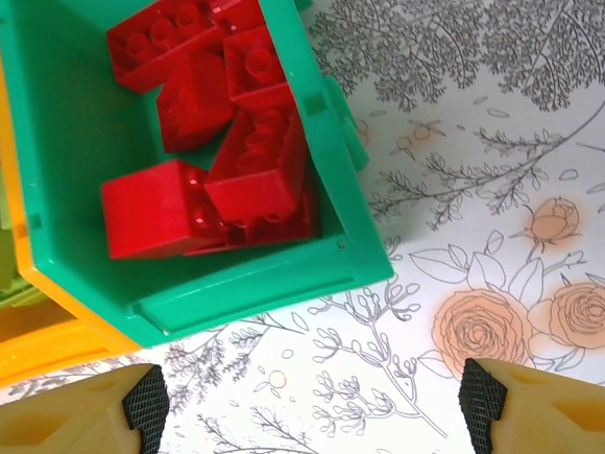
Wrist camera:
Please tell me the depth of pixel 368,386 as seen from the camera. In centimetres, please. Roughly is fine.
Pixel 368,386 sits about 19 centimetres away.
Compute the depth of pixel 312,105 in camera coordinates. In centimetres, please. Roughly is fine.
Roughly 12 centimetres from the viewpoint.
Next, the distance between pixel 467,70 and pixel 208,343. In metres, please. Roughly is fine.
Looks like 0.18 metres.
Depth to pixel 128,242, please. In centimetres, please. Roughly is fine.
Roughly 16 centimetres.
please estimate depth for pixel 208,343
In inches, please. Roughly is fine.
The camera is 8 inches from pixel 208,343.
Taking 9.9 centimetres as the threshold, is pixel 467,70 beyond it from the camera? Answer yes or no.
Yes.
